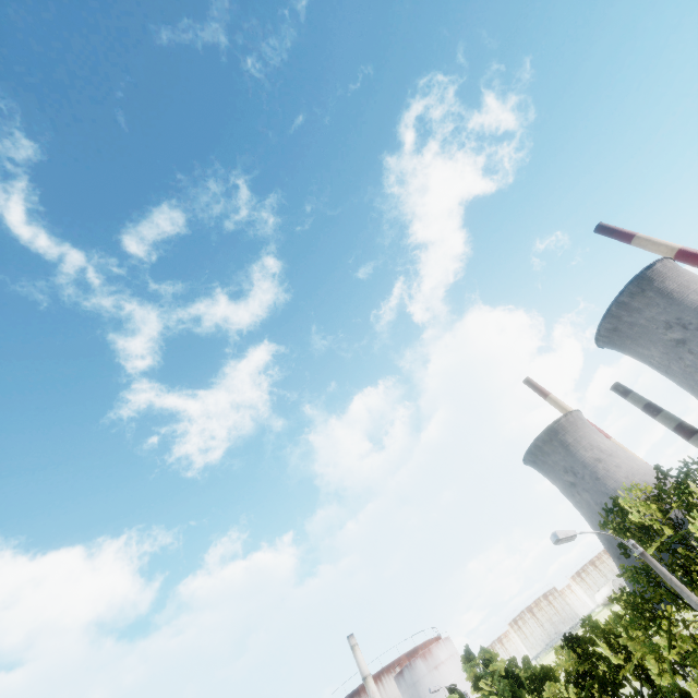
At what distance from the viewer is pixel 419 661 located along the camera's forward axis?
207 ft

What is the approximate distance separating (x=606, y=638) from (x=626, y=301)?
258 ft

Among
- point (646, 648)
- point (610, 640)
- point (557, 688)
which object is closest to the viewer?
point (646, 648)

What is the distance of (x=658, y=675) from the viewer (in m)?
18.1

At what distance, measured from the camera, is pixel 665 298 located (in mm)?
74188

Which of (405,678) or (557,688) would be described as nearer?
(557,688)

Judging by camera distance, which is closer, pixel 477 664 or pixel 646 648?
pixel 646 648

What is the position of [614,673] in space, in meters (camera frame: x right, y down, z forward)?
(17.54, 21.43, 23.05)

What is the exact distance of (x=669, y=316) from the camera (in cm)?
7312

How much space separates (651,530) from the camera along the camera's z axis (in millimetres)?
15492

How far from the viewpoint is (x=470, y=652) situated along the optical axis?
31438 mm

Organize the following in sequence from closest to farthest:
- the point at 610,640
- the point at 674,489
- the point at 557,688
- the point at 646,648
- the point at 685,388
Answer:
1. the point at 674,489
2. the point at 646,648
3. the point at 610,640
4. the point at 557,688
5. the point at 685,388

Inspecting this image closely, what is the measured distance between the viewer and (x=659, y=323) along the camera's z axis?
244 ft

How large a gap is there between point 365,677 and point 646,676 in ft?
188

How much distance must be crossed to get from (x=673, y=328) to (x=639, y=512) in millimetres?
79617

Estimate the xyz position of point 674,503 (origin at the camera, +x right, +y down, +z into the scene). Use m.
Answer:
(13.87, 6.57, 14.87)

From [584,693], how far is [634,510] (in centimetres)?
1505

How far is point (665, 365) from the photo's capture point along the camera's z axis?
75625 mm

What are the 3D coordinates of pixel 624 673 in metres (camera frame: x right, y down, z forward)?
(16.34, 19.25, 20.70)

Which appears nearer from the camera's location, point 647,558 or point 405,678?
point 647,558

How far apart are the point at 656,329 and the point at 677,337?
3.98m

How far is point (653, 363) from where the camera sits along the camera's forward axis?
3091 inches

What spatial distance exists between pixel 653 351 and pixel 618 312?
10817mm
